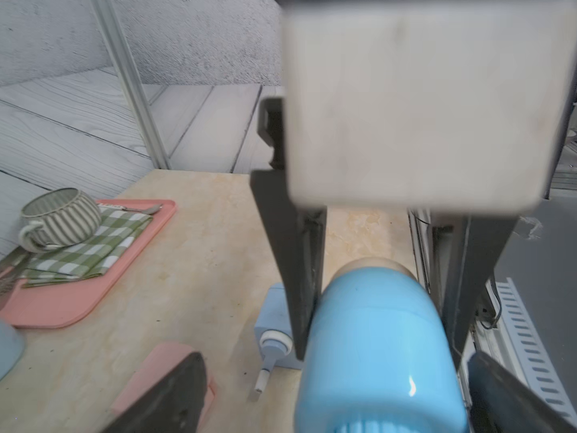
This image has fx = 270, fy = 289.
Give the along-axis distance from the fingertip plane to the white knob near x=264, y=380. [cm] 12.3 cm
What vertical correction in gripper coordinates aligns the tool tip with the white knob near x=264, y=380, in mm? 208 mm down
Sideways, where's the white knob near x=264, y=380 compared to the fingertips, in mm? 72 mm left
